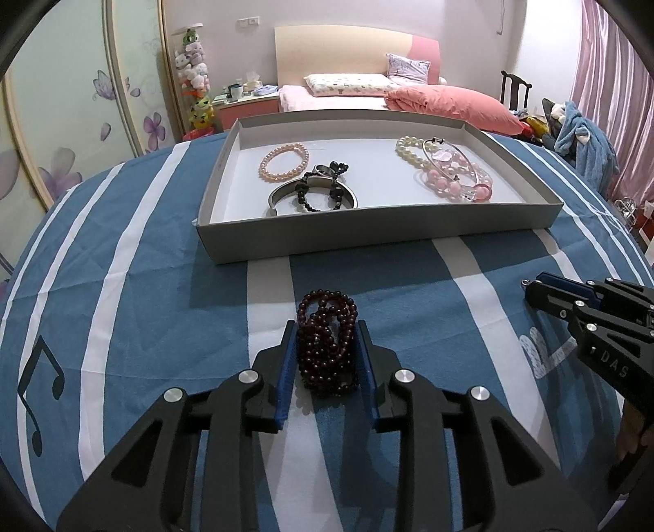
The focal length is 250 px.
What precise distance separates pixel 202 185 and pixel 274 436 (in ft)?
0.733

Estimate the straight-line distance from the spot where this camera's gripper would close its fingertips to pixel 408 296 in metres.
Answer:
0.053

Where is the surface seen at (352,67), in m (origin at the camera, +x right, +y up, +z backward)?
(0.220, 1.626, -1.598)

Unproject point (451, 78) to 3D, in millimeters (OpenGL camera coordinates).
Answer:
(1269, 1891, -1783)

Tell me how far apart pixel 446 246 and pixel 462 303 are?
1.86 inches

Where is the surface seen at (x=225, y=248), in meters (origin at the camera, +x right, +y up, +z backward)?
(-0.061, 0.011, -0.144)

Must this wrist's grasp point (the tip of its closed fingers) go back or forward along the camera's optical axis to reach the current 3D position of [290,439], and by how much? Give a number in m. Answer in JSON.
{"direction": "back", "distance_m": 0.037}

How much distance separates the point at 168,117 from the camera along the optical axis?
1397mm

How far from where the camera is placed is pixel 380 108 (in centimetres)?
129.8

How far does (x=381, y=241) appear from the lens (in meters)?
0.162

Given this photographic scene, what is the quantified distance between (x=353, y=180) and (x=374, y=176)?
23mm

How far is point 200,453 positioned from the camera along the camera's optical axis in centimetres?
8.2

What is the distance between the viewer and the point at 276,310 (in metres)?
0.136

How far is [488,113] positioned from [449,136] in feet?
3.586

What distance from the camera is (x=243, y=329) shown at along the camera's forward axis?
5.04 inches

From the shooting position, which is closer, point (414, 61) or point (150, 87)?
point (150, 87)

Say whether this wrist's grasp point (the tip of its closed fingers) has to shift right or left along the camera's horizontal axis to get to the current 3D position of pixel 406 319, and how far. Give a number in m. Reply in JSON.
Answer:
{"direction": "right", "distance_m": 0.045}

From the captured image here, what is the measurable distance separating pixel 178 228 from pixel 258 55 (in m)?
2.093

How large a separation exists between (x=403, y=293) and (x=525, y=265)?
11.8 centimetres

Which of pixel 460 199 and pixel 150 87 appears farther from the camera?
pixel 150 87

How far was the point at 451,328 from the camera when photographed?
128mm

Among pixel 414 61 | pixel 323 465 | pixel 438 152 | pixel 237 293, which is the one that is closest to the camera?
pixel 323 465

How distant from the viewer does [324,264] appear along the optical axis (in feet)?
0.514

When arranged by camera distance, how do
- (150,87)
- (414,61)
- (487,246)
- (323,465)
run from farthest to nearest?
(414,61) → (150,87) → (487,246) → (323,465)

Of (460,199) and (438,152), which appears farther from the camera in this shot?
(438,152)

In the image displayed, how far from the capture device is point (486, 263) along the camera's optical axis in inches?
6.26

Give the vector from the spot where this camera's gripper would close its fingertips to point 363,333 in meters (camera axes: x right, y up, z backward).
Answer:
(0.016, 0.006, 0.026)
